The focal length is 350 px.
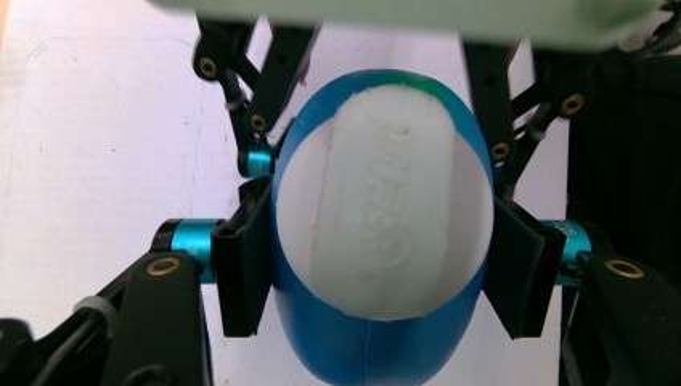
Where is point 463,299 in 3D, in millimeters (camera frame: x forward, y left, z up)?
(83, -30, -26)

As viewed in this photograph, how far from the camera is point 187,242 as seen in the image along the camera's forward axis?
8.1 centimetres

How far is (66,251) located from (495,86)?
0.35 meters

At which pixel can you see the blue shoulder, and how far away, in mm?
[378, 341], 81 mm

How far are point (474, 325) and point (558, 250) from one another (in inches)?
8.44

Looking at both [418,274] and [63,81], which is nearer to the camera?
[418,274]

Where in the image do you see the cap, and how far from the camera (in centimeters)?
(386,209), 6.8 centimeters

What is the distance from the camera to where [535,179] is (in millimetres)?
267

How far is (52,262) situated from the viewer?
0.30 m

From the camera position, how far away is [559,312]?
0.841 ft

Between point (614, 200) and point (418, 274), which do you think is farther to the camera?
point (614, 200)

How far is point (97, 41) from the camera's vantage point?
1.029 feet

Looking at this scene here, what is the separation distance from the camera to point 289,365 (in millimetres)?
273

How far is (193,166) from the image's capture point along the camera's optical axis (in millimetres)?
294

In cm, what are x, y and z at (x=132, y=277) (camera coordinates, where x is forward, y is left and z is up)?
(6.6, 4.0, -1.6)

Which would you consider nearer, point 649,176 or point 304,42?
point 304,42

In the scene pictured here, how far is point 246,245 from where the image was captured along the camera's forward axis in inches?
3.07

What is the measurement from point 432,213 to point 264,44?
0.28 m

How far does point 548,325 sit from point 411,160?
259mm
